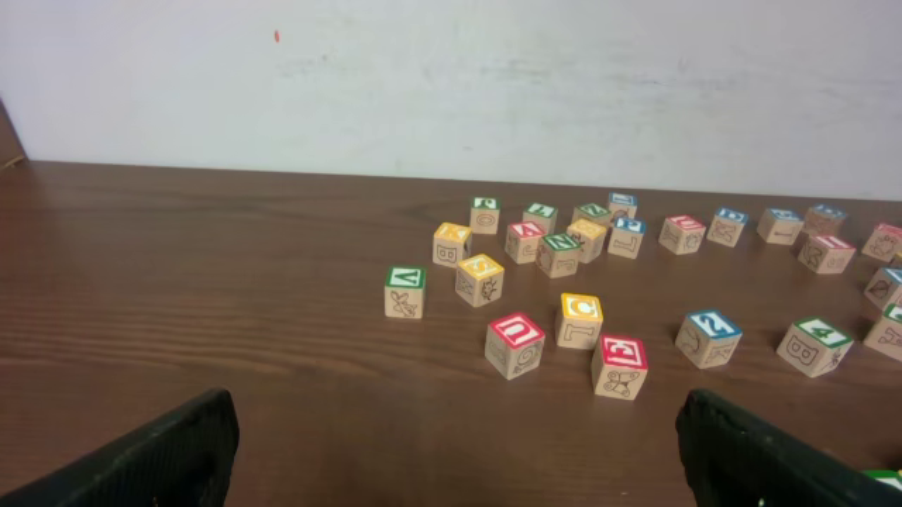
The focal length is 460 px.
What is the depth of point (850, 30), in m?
0.532
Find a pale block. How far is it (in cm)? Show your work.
Location: (815, 345)
Edges: (799, 368), (828, 325)
Size in pixels = √((828 - 799)² + (368 - 325)²) = 52 px
Real size ≈ 3.9 cm
Distance from the camera = focal length · real size / size in pixels = 460 · 3.9 / 52 = 34.5 cm
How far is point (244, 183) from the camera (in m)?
0.580
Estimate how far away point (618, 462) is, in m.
0.271
